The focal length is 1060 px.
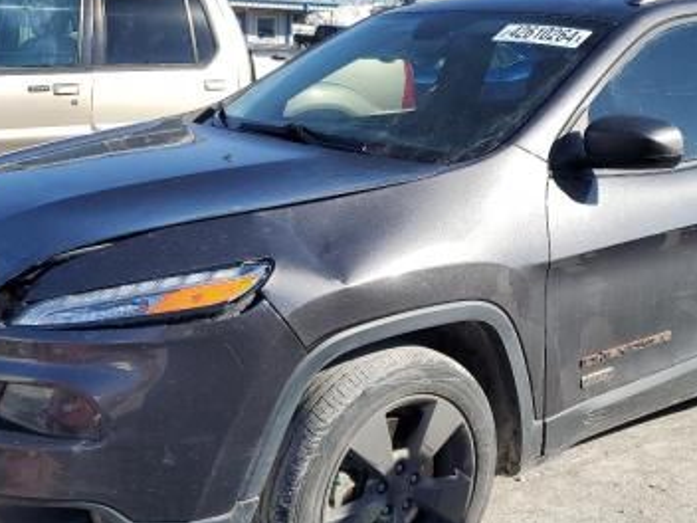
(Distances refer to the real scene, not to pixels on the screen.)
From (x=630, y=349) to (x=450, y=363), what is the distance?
2.52 feet

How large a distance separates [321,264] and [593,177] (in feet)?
3.42

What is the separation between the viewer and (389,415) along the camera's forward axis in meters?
2.93

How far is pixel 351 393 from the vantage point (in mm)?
2739

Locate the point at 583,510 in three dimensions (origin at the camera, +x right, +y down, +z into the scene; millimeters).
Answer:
(831, 881, 3690)

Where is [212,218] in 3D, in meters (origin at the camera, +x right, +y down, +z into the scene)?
(-0.34, -0.11, 2.72)

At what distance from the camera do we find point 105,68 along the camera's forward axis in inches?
276

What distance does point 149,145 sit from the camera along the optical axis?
354cm

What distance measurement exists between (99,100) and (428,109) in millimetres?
3962

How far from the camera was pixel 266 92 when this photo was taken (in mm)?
4190

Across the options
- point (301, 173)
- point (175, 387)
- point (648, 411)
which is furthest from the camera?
point (648, 411)

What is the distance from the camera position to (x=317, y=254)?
270 cm

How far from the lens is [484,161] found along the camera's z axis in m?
3.09

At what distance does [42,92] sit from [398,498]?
15.4 feet

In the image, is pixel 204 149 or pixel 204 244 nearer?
pixel 204 244

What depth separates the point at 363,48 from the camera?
419 cm

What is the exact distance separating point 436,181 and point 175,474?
109cm

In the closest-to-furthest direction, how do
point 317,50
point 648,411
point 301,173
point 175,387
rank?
point 175,387 → point 301,173 → point 648,411 → point 317,50

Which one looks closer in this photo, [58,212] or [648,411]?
[58,212]

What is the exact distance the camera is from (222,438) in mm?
2559

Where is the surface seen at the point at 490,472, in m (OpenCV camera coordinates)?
(0.42, 0.63, 3.13)

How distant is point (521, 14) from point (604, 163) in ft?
2.90

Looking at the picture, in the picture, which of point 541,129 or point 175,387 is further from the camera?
point 541,129
